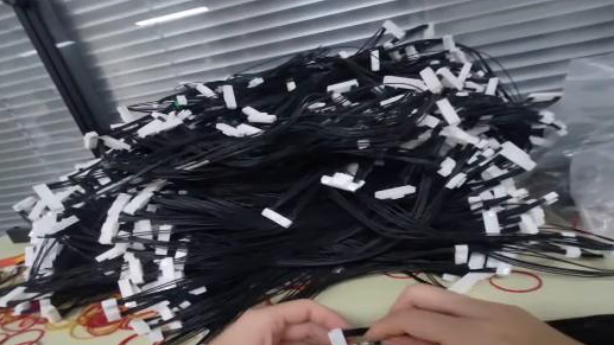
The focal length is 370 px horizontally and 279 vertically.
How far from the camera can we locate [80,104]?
0.623 meters

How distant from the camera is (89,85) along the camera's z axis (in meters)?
0.632

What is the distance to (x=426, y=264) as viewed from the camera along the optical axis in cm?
30.7

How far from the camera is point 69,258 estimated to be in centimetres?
37.2

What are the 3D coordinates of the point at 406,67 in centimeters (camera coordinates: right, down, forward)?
(12.2, -16.6, 52.1)

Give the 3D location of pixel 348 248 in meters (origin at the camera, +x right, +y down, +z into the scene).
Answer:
(0.037, 0.088, 0.317)

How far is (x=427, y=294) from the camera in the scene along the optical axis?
7.39 inches

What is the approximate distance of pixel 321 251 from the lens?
310mm

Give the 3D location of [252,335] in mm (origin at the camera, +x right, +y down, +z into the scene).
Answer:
(-29, 112, 177)

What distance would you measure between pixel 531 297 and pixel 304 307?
17.3 centimetres

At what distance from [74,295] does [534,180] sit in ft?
1.709

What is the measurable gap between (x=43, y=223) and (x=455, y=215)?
0.419m

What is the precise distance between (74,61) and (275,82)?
362 millimetres

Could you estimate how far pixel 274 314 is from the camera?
0.193 m

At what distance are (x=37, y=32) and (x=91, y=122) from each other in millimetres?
166

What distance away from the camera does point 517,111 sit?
0.370 metres

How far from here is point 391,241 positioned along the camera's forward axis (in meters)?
0.300
